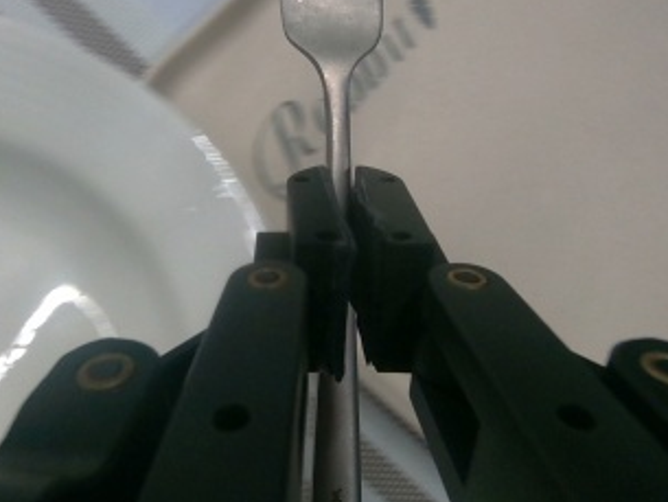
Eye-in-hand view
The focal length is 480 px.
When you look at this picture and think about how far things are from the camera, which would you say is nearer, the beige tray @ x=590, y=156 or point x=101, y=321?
point x=101, y=321
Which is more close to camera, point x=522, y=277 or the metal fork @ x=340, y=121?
the metal fork @ x=340, y=121
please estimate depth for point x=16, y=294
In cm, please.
roughly 14.0 centimetres
